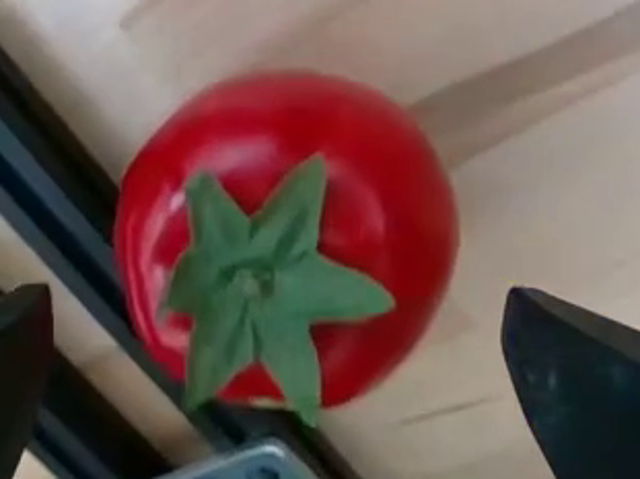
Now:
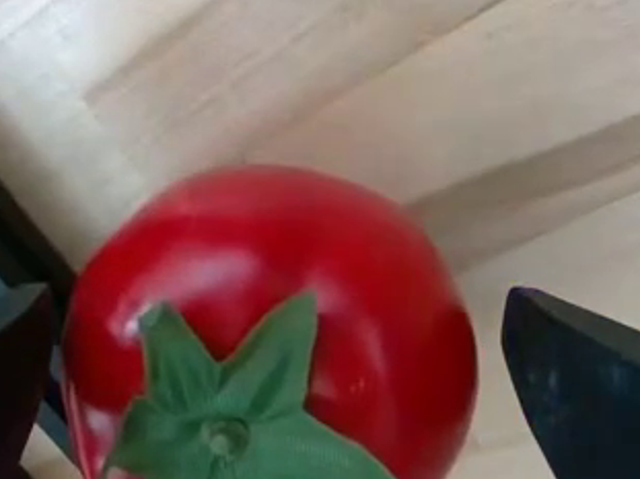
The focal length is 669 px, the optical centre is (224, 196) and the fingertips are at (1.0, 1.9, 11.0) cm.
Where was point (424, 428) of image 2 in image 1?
[417, 279]
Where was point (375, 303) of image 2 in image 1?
[374, 173]
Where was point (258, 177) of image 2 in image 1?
[274, 79]
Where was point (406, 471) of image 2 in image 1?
[402, 301]
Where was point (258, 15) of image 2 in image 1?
out of view
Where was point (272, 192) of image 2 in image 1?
[286, 89]
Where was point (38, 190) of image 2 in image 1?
[82, 108]
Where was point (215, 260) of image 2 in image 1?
[242, 143]
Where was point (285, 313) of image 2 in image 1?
[300, 180]
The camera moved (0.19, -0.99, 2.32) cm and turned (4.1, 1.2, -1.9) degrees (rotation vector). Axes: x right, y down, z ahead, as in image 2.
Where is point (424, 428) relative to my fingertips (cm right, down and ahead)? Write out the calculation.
Same point in image 1: (417, 279)
Lens distortion: small
Corrected for the turn = (417, 279) rotated by (-4.1, -1.2, 1.9) degrees = (400, 334)
Shift in y = 334 - 428 = -94 px
Pixels from centre = 334 - 196 = 138 px
Depth = (focal length * move down - pixels from centre * move ahead) / shift = (669 * (-0.99) - 138 * 2.32) / (-94) = (-662.31 - 320.16) / (-94) = -982.47 / (-94) = 10.5 cm
Right of the camera = (x - centre x) * depth / focal length = (424 - 224) * 10.5 / 669 = 3.1 cm
Down from the camera = (y - centre y) * depth / focal length = (428 - 196) * 10.5 / 669 = 3.6 cm
From the fingertips = (right, down, depth) - fingertips = (3.1, 3.6, 10.5) - (1.0, 1.9, 11.0) = (2.1, 1.7, -0.5) cm
Between the fingers? maybe
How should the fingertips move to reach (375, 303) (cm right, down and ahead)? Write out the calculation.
Same point in image 1: (374, 173)
Lens distortion: small
Corrected for the turn = (374, 173) rotated by (-4.1, -1.2, 1.9) degrees = (359, 226)
Shift in y = 226 - 303 = -77 px
Pixels from centre = 226 - 196 = 30 px
Depth = (focal length * move down - pixels from centre * move ahead) / shift = (669 * (-0.99) - 30 * 2.32) / (-77) = (-662.31 - 69.6) / (-77) = -731.91 / (-77) = 9.5 cm
Right of the camera = (x - centre x) * depth / focal length = (375 - 224) * 9.5 / 669 = 2.1 cm
Down from the camera = (y - centre y) * depth / focal length = (303 - 196) * 9.5 / 669 = 1.5 cm
From the fingertips = (right, down, depth) - fingertips = (2.1, 1.5, 9.5) - (1.0, 1.9, 11.0) = (1.1, -0.4, -1.5) cm
Between the fingers? yes
